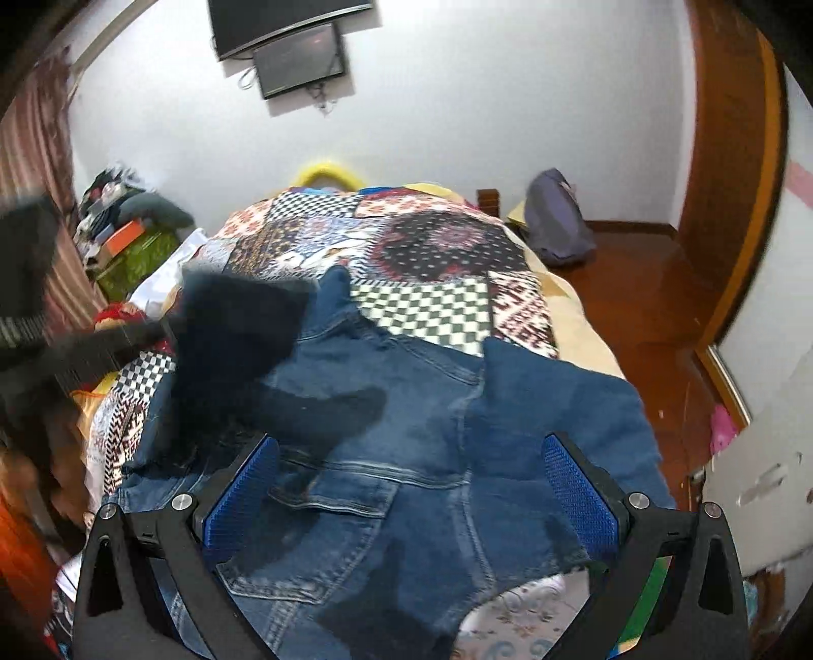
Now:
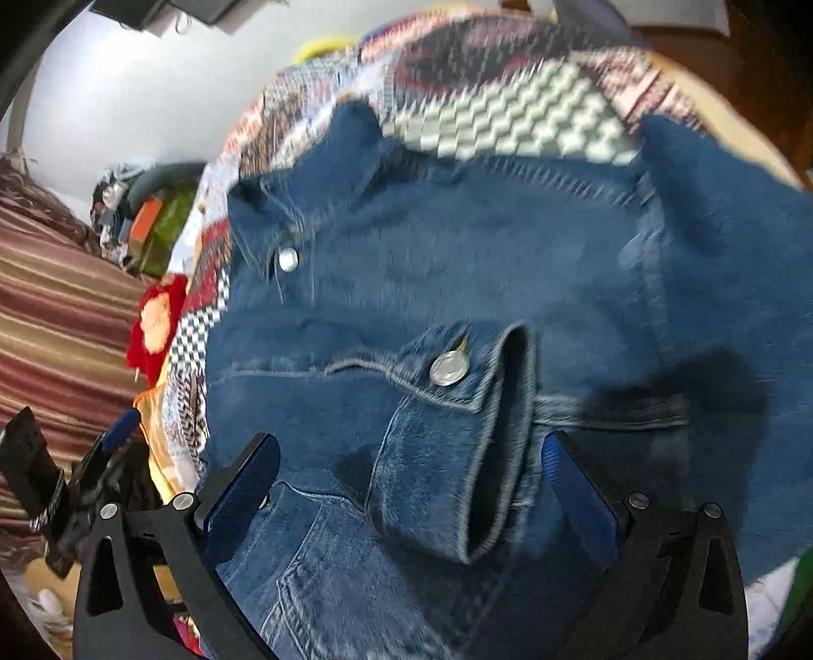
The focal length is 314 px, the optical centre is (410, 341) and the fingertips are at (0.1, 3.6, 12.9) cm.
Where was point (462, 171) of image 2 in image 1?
[388, 343]
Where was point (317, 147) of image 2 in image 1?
[308, 291]
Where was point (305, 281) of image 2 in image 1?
[269, 376]
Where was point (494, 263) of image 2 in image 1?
[388, 400]
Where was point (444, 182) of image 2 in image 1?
[376, 346]
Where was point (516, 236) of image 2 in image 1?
[405, 388]
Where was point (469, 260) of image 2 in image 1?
[374, 395]
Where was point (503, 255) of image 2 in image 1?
[394, 397]
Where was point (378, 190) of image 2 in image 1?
[336, 335]
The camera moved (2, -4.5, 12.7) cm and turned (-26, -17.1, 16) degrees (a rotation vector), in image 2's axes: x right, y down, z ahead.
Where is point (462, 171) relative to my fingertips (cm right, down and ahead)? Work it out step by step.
Match in image 1: (388, 343)
Lens distortion: too large to triangulate
Estimated depth ~ 17.8 cm
Right of the camera ~ 3.3 cm
Down from the camera ~ -10.9 cm
Offset = (right, down, depth) - fingertips = (3.3, -10.9, 17.8) - (0.1, 3.6, 12.9) = (3.2, -14.5, 4.9) cm
Between the fingers? no
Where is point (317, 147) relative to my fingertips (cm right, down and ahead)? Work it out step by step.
Match in image 1: (308, 291)
Lens distortion: too large to triangulate
Estimated depth ~ 22.5 cm
Right of the camera ~ -8.1 cm
Down from the camera ~ -16.9 cm
Offset = (right, down, depth) - fingertips = (-8.1, -16.9, 22.5) - (0.1, 3.6, 12.9) = (-8.2, -20.5, 9.6) cm
Between the fingers? no
